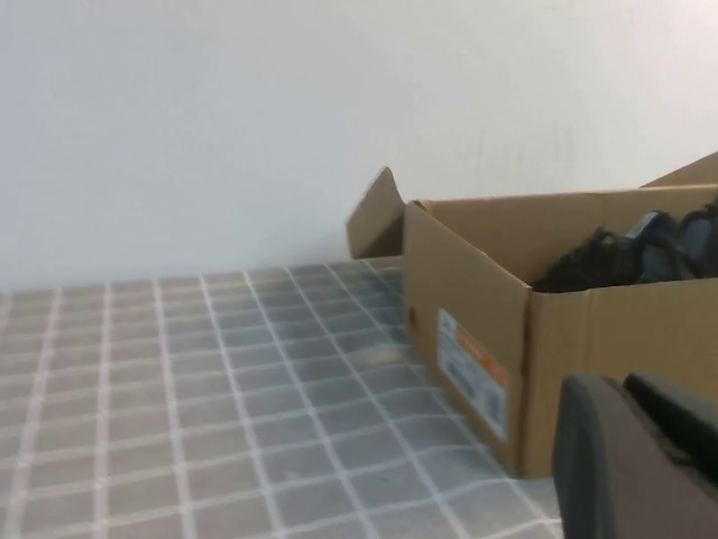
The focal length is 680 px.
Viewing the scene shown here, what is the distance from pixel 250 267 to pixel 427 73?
29.0 cm

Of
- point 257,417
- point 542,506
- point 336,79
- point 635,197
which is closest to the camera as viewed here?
point 542,506

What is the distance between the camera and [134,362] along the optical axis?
1.876 ft

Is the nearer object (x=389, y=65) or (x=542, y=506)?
(x=542, y=506)

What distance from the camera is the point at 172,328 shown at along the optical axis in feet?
2.074

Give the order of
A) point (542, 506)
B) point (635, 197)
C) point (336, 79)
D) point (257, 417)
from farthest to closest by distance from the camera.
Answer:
point (336, 79)
point (635, 197)
point (257, 417)
point (542, 506)

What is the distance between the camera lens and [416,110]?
0.760m

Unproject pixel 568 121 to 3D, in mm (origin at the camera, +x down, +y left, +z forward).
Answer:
(-197, -257, 827)

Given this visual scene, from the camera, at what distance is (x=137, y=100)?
2.180 ft

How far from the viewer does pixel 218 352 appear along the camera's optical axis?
1.926 feet

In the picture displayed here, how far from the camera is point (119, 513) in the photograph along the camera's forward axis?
39.9 centimetres

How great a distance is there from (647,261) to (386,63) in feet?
1.142

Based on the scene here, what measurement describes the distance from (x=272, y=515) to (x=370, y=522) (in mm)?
57

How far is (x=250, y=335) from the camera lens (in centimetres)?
61.7

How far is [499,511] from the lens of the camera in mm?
393

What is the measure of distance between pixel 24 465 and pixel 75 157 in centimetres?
33.0

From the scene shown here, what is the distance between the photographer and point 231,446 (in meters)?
0.459

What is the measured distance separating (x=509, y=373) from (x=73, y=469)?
28.2cm

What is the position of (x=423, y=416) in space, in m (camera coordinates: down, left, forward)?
(0.094, -0.049, 0.487)

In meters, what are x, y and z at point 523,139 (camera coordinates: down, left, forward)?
(-0.173, -0.201, 0.816)

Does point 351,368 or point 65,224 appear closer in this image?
point 351,368

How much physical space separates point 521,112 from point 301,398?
18.50 inches

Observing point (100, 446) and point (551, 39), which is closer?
point (100, 446)
